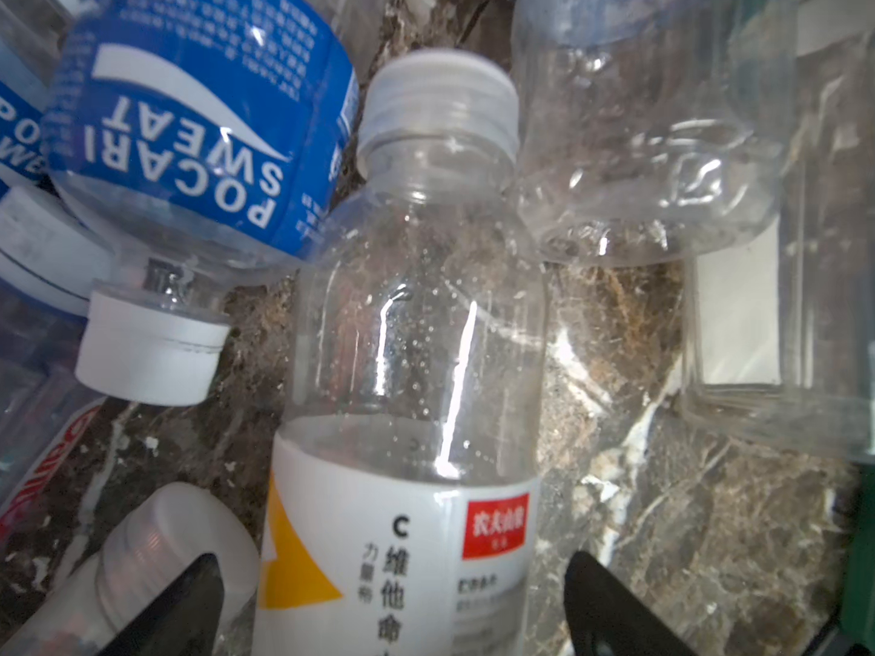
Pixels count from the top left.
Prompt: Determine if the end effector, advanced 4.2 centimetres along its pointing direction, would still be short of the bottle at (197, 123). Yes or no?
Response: No.

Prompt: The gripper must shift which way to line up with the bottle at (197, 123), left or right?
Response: Left.

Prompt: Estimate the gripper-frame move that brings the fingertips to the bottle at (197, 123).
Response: 3.5 centimetres left / 8.7 centimetres up / 2.4 centimetres forward.

